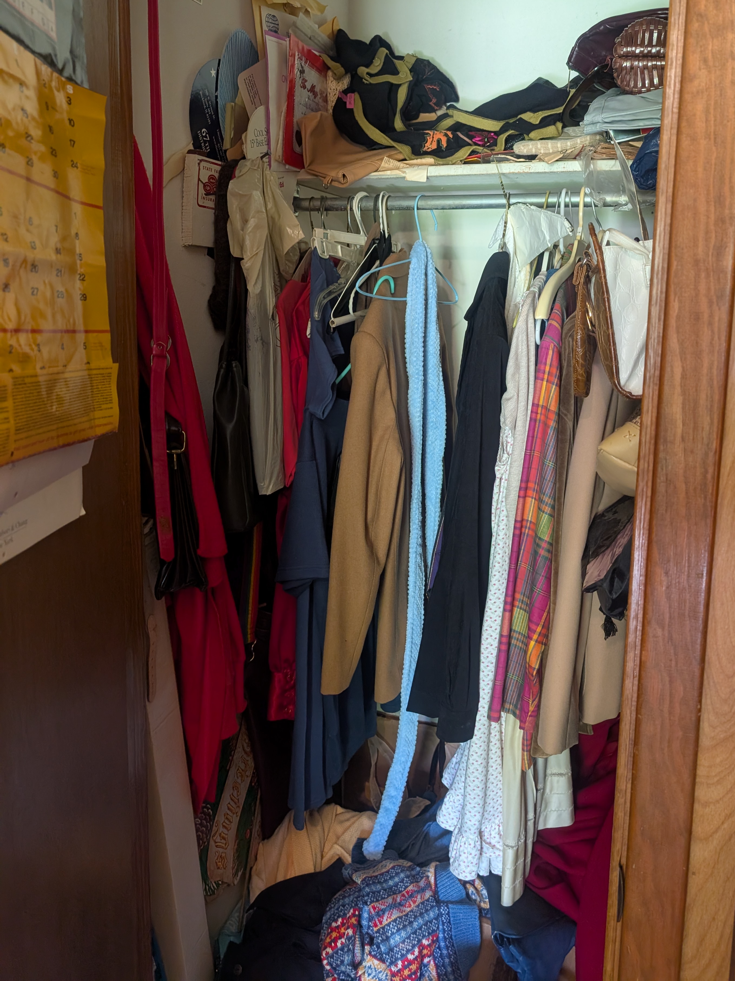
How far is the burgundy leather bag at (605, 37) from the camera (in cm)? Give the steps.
Edges: (578, 73), (664, 8)
Physical size ≈ 20.6 cm
Size in the image = √((664 − 578)² + (73 − 8)²) = 108 px
Focal length ≈ 770 px
Distance = focal length × physical size ÷ size in the image = 770 × 20.6 ÷ 108 = 146.9 cm
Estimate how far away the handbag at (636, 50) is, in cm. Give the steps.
Edges: (640, 19), (640, 93)
Physical size ≈ 13.5 cm
Size in the image = 93 − 19 = 74 px
Distance = focal length × physical size ÷ size in the image = 770 × 13.5 ÷ 74 = 140.5 cm
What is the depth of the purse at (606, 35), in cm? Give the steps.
Edges: (578, 73), (666, 7)
Physical size ≈ 21.0 cm
Size in the image = √((666 − 578)² + (73 − 7)²) = 110 px
Distance = focal length × physical size ÷ size in the image = 770 × 21.0 ÷ 110 = 147.0 cm
